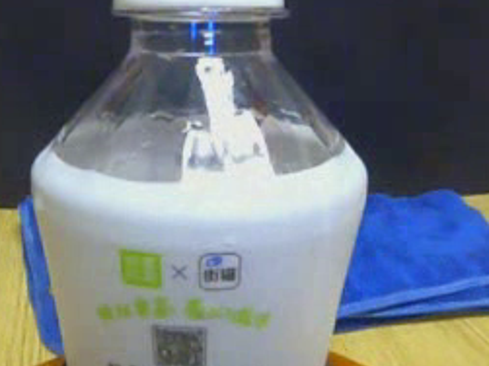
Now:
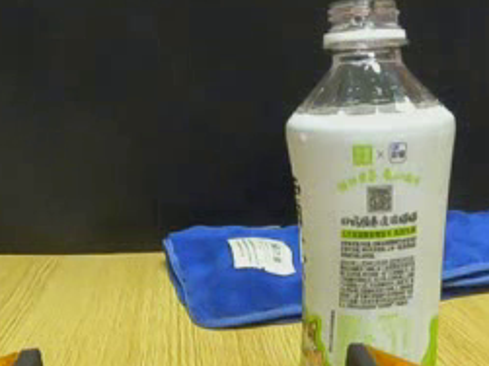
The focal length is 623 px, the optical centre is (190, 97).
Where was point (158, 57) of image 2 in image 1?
out of view
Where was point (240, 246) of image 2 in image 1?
hidden
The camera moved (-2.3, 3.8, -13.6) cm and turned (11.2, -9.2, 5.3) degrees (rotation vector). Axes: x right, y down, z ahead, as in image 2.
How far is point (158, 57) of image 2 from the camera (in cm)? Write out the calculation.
In image 1: out of view, so can't triangulate
Depth: about 60.6 cm
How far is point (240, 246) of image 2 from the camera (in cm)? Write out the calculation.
In image 1: hidden, so can't triangulate
Depth: about 53.1 cm
